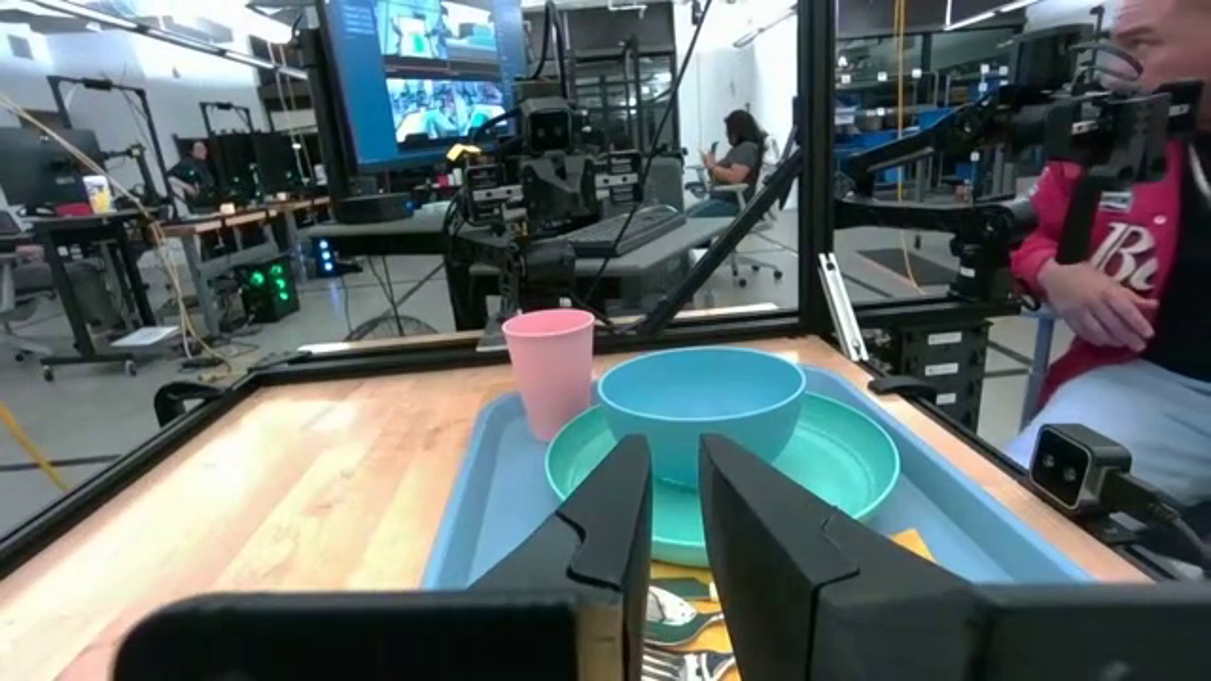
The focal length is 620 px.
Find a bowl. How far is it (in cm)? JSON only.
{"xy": [678, 396], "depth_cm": 51.2}
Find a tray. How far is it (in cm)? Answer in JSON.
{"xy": [990, 549], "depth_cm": 36.2}
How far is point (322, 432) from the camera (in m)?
0.64
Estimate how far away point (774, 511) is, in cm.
7.5
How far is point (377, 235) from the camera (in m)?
1.26
